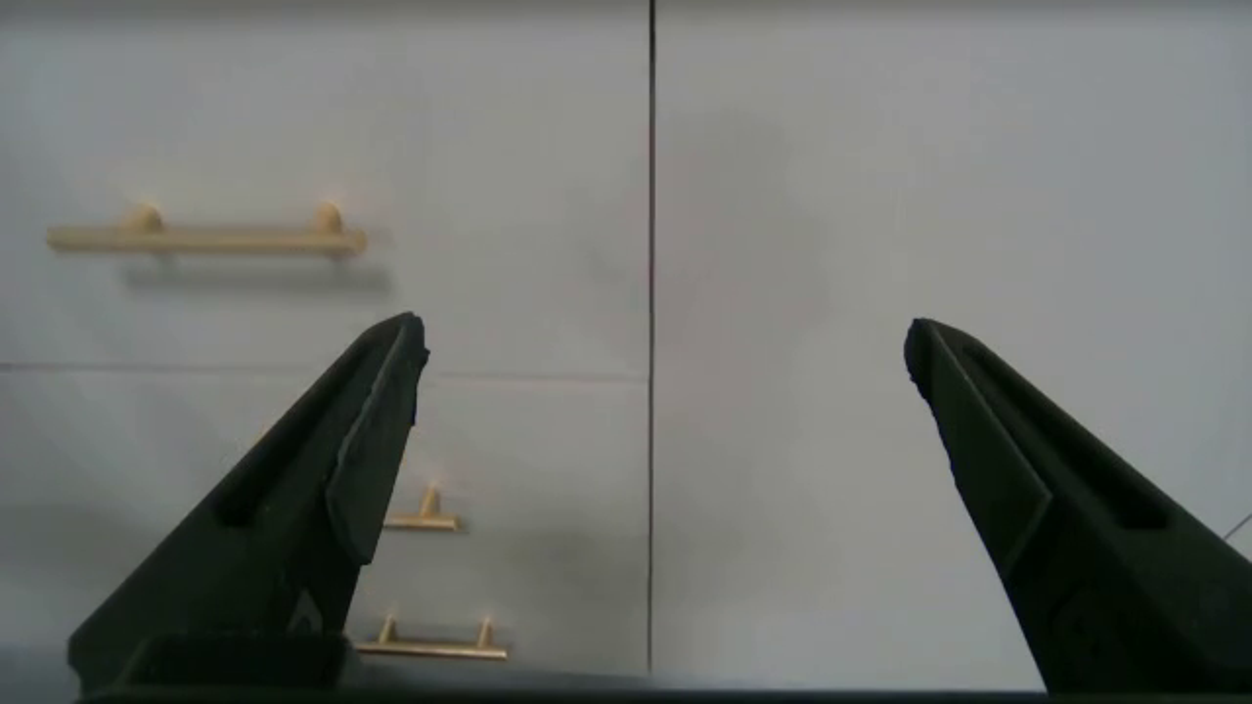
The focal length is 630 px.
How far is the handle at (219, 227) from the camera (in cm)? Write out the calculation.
Actual size ≈ 15.9 cm
Endpoints: (55, 226), (357, 229)
Apparent size = √((357 − 55)² + (229 − 226)²) = 302 px
Distance from the camera = focal length × actual size ÷ apparent size = 630 × 15.9 ÷ 302 = 33.2 cm
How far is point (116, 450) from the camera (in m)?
0.468
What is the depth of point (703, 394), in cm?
41.9
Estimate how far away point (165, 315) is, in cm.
36.9
